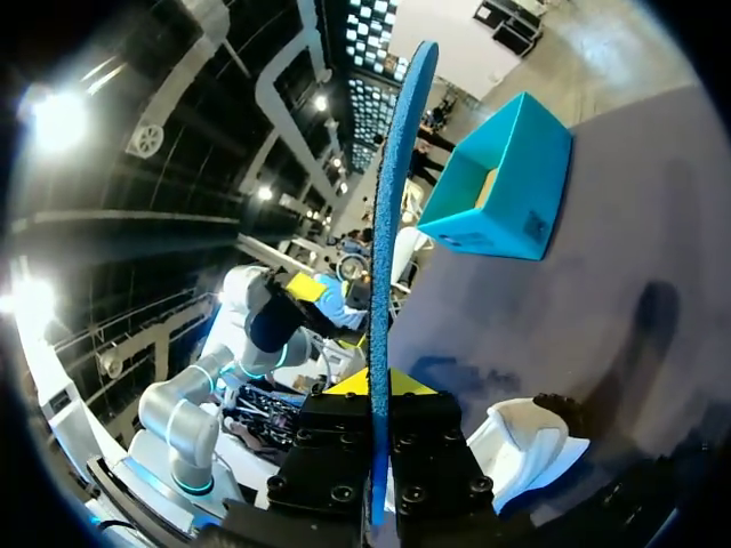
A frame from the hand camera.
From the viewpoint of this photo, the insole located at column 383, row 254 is 0.07 metres away.
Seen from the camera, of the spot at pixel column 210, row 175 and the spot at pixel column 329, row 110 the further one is the spot at pixel column 329, row 110.
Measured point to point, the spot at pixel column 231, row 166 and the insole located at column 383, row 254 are 6.39 metres apart.
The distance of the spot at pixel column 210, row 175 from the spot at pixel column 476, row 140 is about 5.81 metres.
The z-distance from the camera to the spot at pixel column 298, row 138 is 5.94 metres.
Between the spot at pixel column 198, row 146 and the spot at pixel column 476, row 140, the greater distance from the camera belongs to the spot at pixel column 198, row 146.
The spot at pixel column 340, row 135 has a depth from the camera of 6.91 metres.
